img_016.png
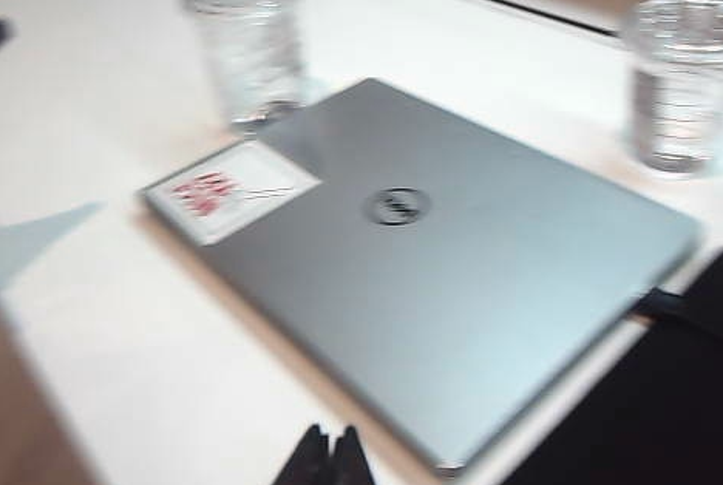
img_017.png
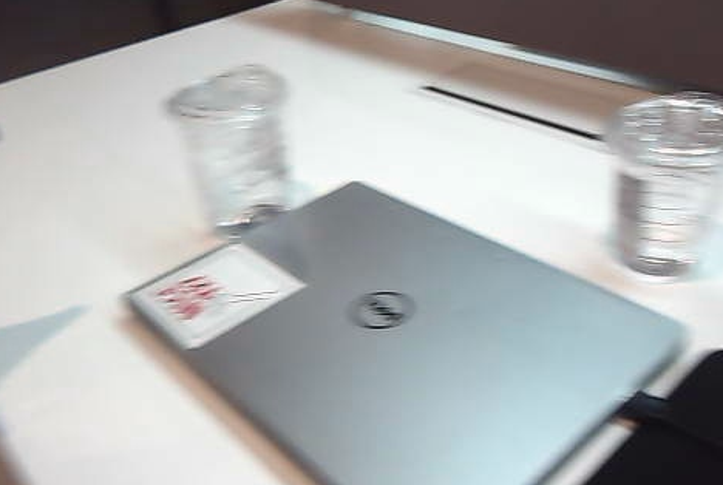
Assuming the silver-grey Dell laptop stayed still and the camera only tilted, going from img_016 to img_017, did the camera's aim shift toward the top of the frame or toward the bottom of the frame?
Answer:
toward the top of the frame
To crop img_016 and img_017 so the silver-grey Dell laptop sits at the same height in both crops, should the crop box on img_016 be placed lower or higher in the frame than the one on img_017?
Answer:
higher
